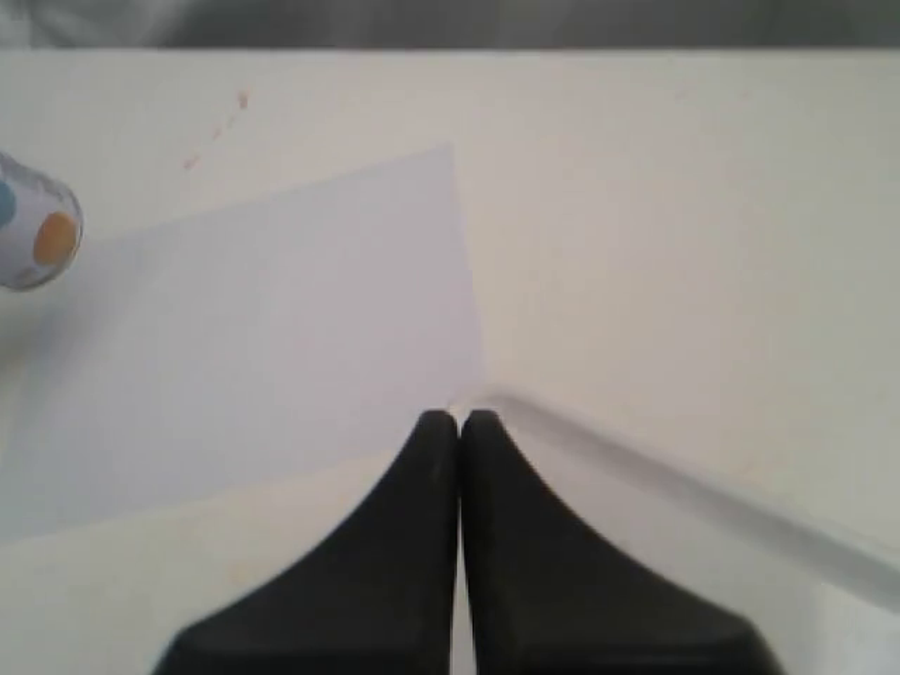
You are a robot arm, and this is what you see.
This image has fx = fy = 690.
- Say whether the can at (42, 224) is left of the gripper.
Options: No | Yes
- Yes
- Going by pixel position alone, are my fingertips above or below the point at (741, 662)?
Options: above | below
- above
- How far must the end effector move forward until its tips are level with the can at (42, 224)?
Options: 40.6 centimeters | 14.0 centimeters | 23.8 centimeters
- 23.8 centimeters
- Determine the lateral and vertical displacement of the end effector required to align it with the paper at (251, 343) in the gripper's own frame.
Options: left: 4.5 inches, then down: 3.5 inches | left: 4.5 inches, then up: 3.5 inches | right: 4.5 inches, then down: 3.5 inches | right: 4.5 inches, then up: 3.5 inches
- left: 4.5 inches, then down: 3.5 inches
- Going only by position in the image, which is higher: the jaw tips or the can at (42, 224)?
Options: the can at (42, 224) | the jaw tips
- the can at (42, 224)
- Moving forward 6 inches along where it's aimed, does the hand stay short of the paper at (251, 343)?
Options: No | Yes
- Yes
